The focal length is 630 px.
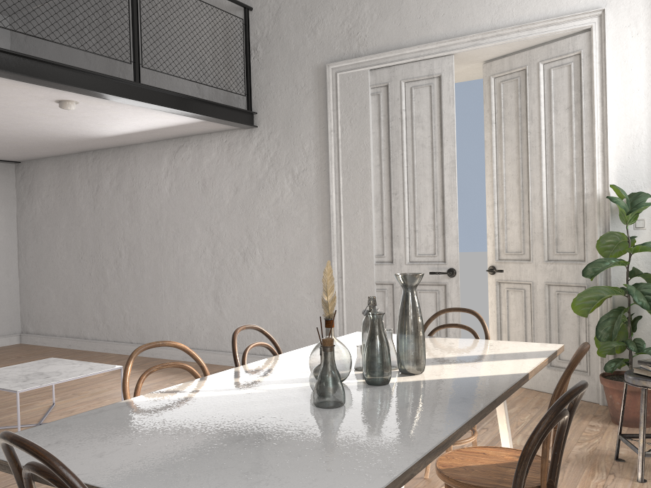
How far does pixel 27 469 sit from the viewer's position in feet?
4.46

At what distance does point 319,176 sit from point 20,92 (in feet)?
8.61

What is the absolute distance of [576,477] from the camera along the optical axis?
11.0 feet

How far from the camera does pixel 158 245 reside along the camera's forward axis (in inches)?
280

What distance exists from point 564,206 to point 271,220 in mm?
2746

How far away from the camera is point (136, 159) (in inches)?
286

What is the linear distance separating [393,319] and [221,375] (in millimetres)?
3351

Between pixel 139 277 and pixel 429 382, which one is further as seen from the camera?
pixel 139 277

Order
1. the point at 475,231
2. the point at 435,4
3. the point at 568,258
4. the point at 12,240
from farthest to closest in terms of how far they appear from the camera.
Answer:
the point at 475,231
the point at 12,240
the point at 435,4
the point at 568,258

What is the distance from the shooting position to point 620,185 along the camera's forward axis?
4635mm

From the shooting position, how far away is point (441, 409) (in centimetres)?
190

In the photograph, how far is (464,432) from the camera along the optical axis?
5.73 feet

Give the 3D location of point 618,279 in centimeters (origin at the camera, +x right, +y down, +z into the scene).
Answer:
(216, 26, 466)

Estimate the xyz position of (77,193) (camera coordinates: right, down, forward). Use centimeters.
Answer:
(-311, -64, 783)

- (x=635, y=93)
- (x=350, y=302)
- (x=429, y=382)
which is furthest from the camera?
(x=350, y=302)

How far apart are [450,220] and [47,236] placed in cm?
549

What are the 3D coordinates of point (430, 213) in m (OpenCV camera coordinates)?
(0.91, -0.26, 5.45)

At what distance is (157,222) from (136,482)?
5972mm

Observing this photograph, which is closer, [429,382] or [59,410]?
[429,382]

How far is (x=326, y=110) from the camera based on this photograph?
5915 millimetres

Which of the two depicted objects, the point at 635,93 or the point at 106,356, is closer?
the point at 635,93

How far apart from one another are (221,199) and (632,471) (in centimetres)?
455

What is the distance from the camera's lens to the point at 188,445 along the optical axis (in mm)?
1619
